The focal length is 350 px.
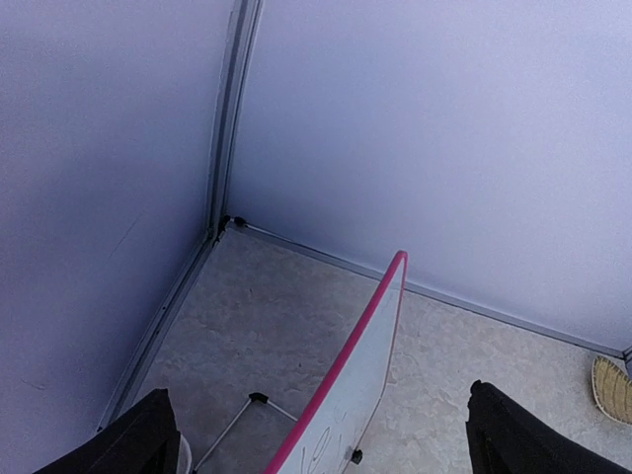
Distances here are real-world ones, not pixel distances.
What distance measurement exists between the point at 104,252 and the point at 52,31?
22.6 centimetres

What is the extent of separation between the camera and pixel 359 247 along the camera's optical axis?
2.130ft

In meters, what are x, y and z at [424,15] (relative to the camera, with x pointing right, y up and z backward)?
(0.136, 0.281, -0.366)

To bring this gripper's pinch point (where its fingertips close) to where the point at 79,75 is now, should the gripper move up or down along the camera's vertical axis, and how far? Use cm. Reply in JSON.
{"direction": "up", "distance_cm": 16.4}

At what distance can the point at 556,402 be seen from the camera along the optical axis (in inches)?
21.33

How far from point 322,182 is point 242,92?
195 mm

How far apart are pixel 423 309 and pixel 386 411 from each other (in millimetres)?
223

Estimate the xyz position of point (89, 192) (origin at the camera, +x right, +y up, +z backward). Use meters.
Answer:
(-0.195, 0.039, -0.254)

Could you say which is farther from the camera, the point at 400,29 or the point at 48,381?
the point at 400,29

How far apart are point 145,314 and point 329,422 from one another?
0.362 meters

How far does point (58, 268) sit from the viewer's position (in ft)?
0.775

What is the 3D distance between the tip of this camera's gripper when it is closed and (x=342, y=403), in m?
0.166

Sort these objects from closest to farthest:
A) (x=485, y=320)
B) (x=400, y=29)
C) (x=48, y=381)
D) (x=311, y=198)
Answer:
(x=48, y=381)
(x=400, y=29)
(x=311, y=198)
(x=485, y=320)

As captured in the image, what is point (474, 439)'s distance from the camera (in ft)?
0.288

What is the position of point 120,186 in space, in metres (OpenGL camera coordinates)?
(-0.194, 0.051, -0.306)

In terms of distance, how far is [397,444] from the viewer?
0.435 m

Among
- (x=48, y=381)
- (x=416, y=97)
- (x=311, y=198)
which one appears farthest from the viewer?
(x=311, y=198)

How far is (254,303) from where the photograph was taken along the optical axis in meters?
0.542

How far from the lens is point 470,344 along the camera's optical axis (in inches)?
23.56

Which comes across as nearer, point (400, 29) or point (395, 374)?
point (400, 29)

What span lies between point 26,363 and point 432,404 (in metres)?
0.539

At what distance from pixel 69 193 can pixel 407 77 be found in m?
0.418

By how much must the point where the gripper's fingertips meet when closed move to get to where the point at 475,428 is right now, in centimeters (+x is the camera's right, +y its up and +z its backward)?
(4.7, -0.8, 0.6)

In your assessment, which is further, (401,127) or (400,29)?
(401,127)

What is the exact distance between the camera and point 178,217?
494 mm

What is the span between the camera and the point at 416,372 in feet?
1.736

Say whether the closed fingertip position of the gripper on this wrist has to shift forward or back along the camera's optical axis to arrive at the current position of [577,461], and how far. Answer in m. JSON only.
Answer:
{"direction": "back", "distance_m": 0.046}
